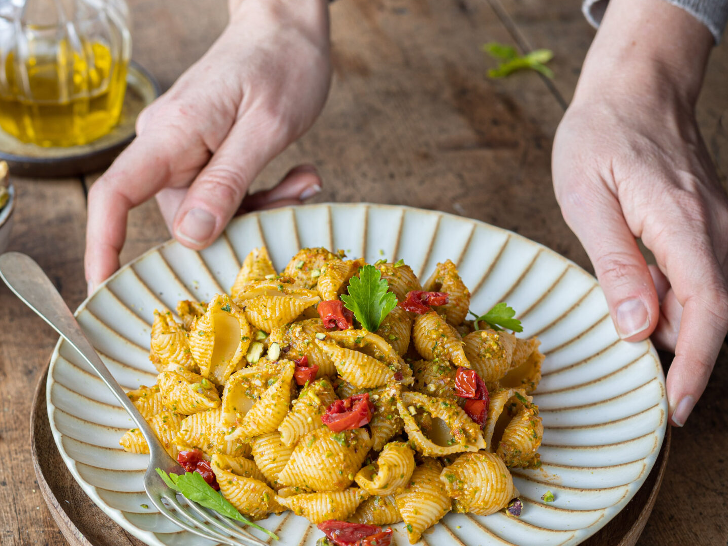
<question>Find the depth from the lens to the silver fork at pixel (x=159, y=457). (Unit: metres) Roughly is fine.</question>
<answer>0.61 m</answer>
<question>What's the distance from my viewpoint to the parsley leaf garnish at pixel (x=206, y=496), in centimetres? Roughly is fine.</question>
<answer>58 cm</answer>
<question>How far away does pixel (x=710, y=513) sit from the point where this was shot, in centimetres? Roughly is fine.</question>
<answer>64 cm</answer>
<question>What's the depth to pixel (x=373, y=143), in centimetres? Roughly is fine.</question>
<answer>87 cm</answer>
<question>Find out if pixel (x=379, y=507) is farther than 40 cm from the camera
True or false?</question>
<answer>true</answer>
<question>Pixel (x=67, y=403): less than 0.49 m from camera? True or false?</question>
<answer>false</answer>
